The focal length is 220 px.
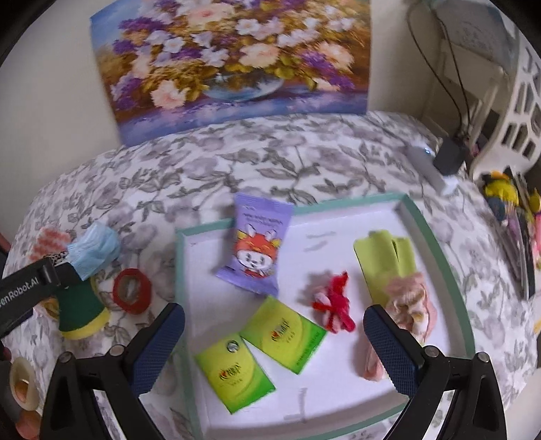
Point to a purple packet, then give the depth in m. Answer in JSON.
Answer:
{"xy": [256, 247], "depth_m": 0.206}

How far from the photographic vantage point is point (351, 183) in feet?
1.002

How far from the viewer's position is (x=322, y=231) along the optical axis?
253mm

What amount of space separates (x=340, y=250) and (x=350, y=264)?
2.0 cm

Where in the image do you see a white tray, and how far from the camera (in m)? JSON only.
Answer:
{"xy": [351, 245], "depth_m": 0.239}

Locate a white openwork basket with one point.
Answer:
(515, 102)

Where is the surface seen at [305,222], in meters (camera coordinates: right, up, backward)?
(0.042, -0.002, -0.259)

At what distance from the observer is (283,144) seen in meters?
0.367

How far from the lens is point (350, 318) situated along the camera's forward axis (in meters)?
0.171

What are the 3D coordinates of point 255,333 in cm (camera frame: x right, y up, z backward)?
(-1.3, -9.7, -16.7)

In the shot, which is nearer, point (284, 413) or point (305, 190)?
point (284, 413)

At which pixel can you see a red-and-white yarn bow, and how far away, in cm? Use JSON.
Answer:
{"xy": [334, 303], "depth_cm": 17.9}

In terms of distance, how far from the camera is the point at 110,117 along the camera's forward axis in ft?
1.378

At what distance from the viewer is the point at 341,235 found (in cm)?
24.8

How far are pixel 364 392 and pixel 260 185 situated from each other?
0.287 meters

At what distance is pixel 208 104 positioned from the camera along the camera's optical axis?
407 millimetres

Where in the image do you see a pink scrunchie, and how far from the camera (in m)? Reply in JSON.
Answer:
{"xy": [409, 299], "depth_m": 0.149}

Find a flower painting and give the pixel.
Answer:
[233, 53]

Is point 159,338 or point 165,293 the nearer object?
point 159,338

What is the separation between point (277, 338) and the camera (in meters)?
0.163

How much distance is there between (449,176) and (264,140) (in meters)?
0.342

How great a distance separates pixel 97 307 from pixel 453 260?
0.465m

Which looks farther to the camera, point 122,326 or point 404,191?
point 404,191
